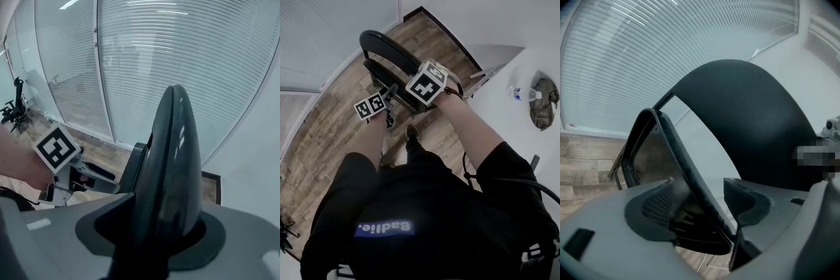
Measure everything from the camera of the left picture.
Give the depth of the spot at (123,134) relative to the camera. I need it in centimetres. 114.0
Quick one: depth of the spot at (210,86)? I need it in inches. 19.2
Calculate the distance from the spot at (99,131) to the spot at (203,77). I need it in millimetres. 1254
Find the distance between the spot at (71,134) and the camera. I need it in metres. 1.481
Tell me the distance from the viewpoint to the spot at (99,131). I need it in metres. 1.305
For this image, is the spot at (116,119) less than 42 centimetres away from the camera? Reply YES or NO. NO.
